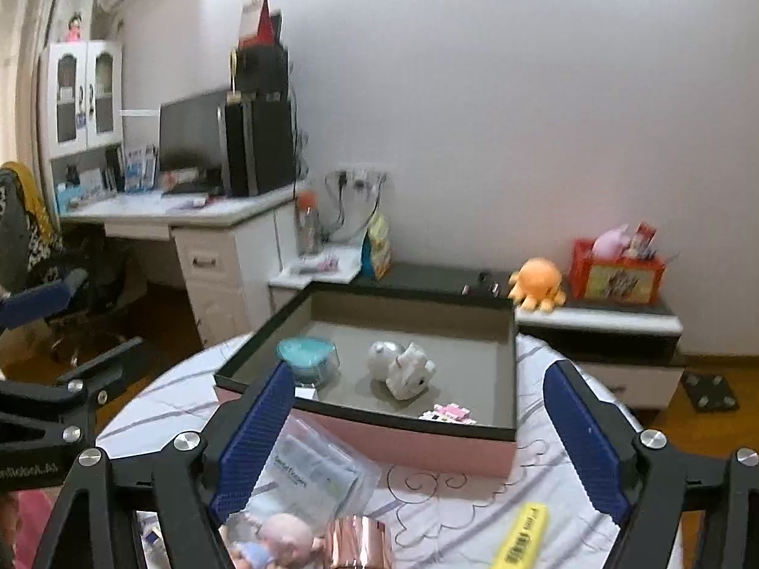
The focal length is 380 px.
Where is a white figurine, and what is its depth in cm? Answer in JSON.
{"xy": [405, 372], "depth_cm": 35.5}
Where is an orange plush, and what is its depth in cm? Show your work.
Position in the image: (538, 281)
Opposite edges: (536, 309), (538, 258)
Size in pixels = √((538 - 536)² + (309 - 258)²) = 51 px
Physical size ≈ 16.6 cm
Distance = focal length · physical size / size in pixels = 380 · 16.6 / 51 = 123.7 cm
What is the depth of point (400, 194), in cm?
147.0
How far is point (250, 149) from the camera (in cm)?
119.9
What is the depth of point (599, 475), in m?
0.072
